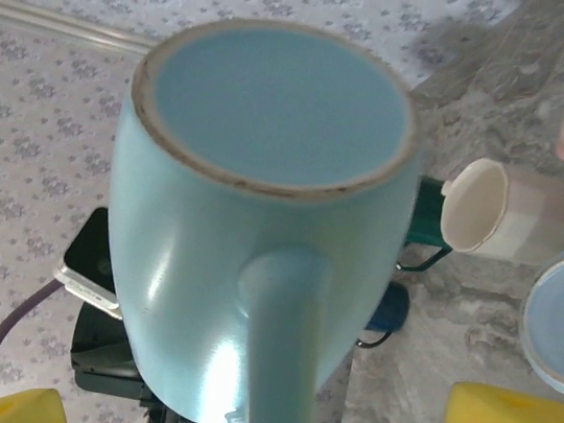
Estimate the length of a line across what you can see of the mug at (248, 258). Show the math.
Physical span: about 6.3 cm
Edges: (110, 223), (382, 292)
Span in the image = sqrt((382 - 110)^2 + (292 - 223)^2) = 281 px
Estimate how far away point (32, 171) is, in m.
0.75
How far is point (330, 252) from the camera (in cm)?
7.1
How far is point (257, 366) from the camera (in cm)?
7.2
